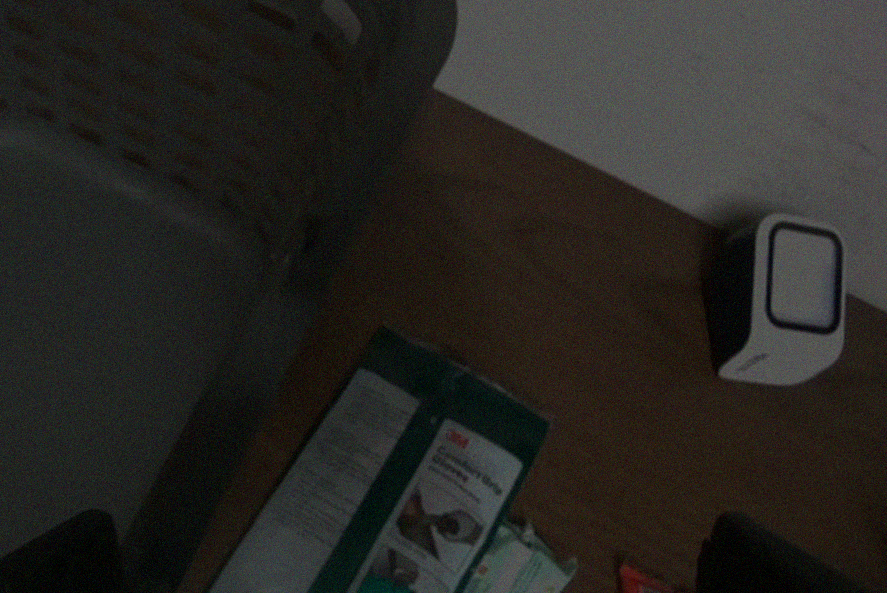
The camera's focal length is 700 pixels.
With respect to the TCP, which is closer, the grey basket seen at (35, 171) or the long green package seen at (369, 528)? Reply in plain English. The long green package.
